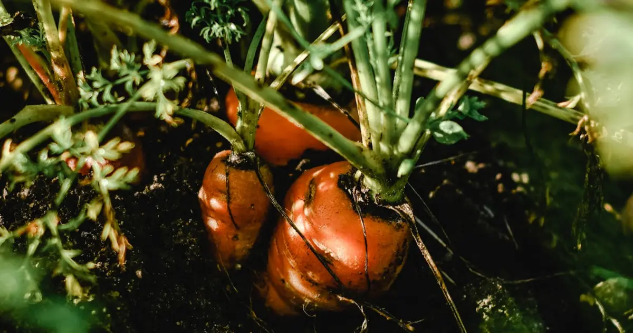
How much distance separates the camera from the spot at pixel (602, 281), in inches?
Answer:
8.4 inches
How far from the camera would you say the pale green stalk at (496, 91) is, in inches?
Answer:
7.2 inches
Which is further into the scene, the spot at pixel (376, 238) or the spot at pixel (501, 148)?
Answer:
The spot at pixel (501, 148)
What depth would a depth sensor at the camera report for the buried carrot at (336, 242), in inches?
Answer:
6.9 inches
